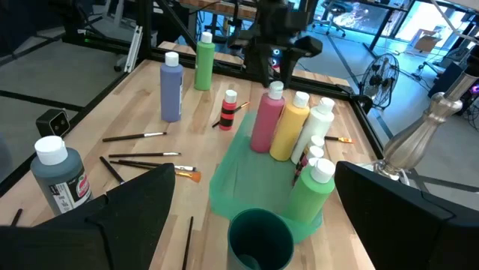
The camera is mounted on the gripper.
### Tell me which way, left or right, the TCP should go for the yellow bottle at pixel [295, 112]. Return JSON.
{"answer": "right"}

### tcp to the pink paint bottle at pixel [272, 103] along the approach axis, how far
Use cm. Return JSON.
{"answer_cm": 37.0}

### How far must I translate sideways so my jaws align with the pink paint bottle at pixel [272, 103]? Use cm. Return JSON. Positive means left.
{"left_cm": -5.5}

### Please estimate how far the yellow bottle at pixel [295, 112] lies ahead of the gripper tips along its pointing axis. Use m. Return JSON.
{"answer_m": 0.360}

